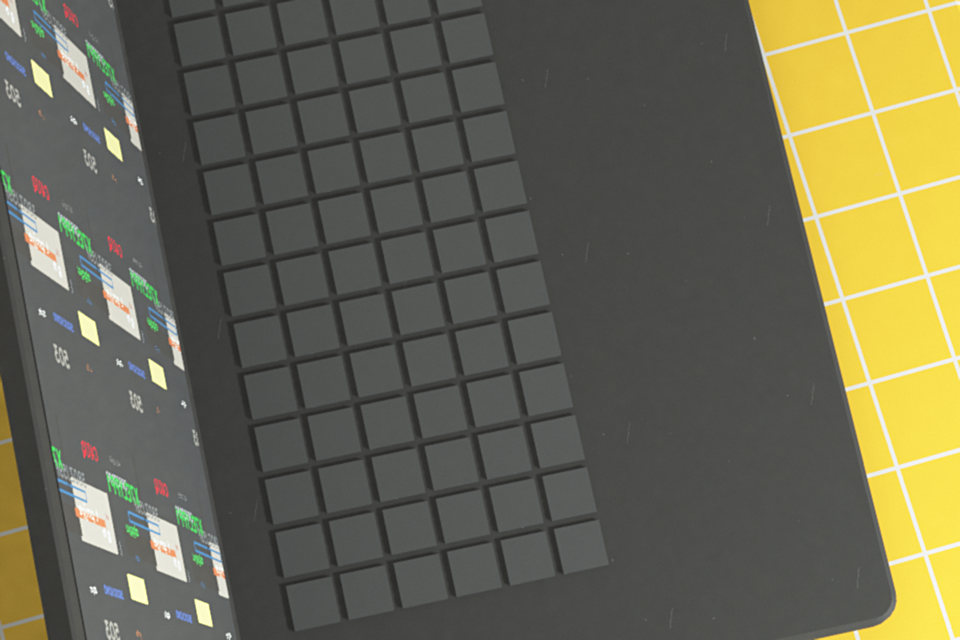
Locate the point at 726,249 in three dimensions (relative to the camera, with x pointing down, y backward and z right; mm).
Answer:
(-25, -986, 88)

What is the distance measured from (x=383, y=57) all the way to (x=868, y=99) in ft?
0.584

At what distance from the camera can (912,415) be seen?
98.6 cm

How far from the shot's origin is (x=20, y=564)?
97.1cm

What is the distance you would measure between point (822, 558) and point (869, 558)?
1.6cm

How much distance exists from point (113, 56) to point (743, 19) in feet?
0.747

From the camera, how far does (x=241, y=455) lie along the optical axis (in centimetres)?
96.8

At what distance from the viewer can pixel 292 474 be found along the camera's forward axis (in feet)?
3.169

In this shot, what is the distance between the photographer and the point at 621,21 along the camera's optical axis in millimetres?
1005

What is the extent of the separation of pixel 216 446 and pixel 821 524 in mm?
213

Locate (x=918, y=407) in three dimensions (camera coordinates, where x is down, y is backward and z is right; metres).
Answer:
(0.031, -0.986, 0.156)

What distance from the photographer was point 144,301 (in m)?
0.930

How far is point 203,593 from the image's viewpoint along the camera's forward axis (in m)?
0.912

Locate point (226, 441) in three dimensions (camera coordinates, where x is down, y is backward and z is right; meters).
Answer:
(0.043, -0.969, -0.089)

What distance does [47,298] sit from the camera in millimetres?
803

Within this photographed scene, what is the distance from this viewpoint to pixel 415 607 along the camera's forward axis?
0.957 metres

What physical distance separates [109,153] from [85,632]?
225 mm

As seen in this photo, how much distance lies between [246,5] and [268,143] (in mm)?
53
